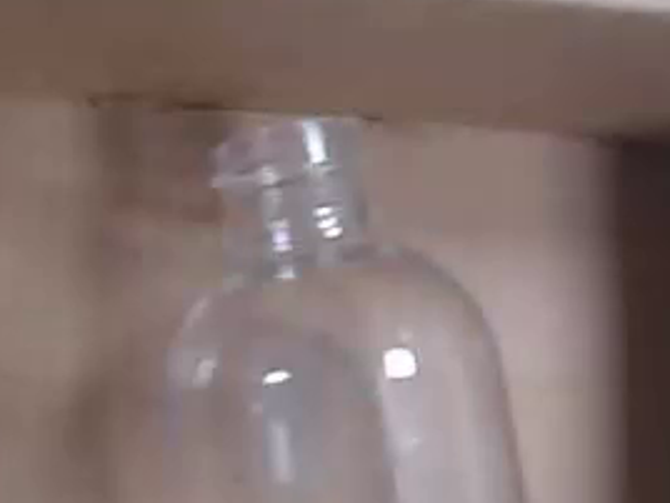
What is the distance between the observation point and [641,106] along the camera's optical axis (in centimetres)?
16.9

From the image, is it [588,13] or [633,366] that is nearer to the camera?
[588,13]

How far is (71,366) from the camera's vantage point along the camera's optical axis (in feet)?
0.505

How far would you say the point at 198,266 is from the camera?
0.161 meters

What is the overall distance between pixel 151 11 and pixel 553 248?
2.98 inches

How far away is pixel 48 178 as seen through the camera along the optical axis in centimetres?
15.7

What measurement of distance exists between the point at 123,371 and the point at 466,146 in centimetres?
6.2

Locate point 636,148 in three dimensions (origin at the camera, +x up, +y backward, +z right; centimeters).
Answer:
(1.5, -18.5, 4.6)

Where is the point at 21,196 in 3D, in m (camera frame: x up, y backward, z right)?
(0.008, -0.156, -0.044)

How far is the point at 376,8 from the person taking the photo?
132 millimetres

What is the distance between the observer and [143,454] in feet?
0.509

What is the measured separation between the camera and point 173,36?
13.8cm

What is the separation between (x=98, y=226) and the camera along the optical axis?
0.158 metres

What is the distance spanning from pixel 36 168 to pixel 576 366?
85 mm

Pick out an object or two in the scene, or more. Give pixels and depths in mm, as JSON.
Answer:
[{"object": "cardboard box", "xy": [176, 11], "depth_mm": 131}]

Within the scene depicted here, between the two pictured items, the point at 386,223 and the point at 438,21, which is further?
the point at 386,223
